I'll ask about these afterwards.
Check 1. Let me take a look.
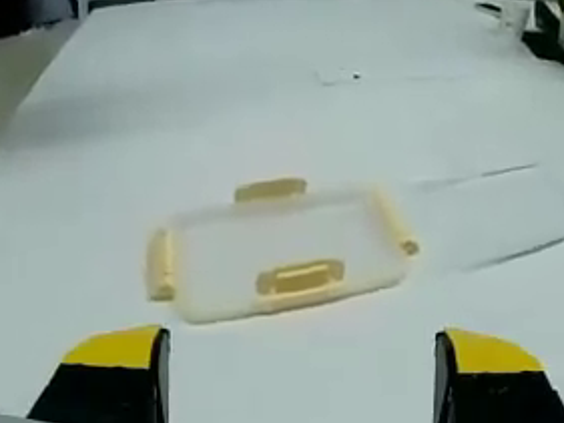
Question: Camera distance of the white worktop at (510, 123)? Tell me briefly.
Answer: Approximately 484 mm.

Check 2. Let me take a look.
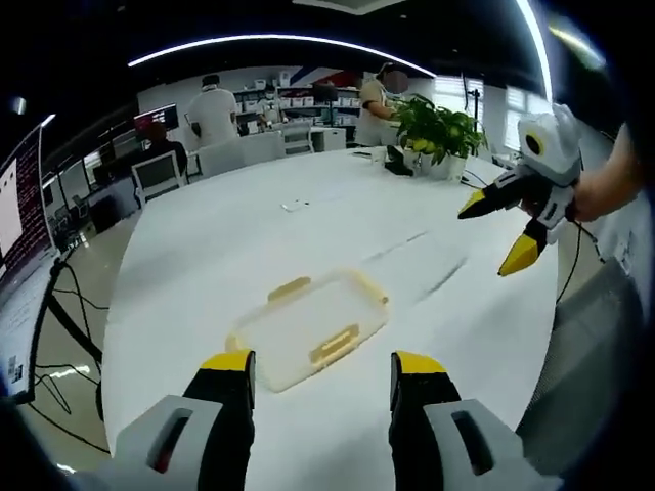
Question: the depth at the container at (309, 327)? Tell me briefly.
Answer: The camera is 247 mm from the container at (309, 327).

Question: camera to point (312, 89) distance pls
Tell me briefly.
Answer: It's 3331 mm away.

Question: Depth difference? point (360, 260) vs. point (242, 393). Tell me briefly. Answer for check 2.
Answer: About 278 mm further away.

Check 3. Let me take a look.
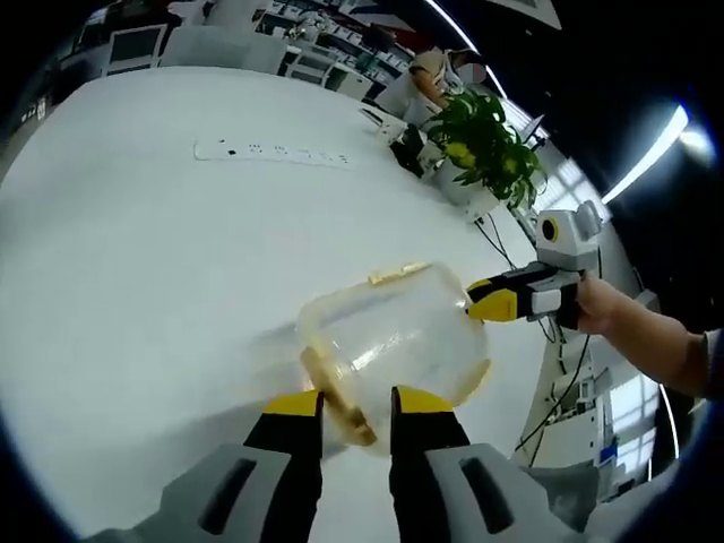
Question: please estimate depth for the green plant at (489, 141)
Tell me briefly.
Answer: Somewhere near 457 mm.

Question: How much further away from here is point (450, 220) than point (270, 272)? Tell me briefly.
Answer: By about 328 mm.

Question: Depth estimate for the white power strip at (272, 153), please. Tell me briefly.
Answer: 303 mm.

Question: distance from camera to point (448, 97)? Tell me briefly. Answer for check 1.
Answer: Approximately 535 mm.

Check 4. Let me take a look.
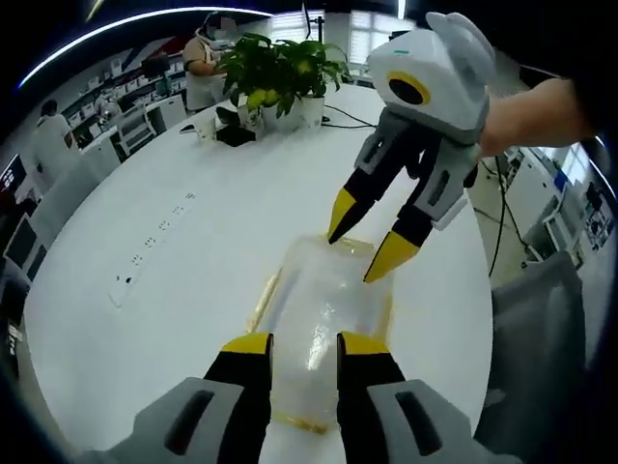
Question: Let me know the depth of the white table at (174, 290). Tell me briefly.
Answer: I'd say 240 mm.

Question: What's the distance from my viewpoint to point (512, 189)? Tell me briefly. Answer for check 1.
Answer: Approximately 381 mm.

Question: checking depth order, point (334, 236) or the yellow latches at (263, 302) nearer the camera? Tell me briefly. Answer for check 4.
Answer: Point (334, 236) is closer to the camera.

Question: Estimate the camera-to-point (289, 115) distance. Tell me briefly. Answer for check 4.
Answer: 505 mm, roughly.

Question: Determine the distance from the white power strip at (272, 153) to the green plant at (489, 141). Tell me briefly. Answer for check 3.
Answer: Around 504 mm, point to point.

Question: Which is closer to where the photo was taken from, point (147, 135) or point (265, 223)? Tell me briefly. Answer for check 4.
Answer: Should be point (265, 223).

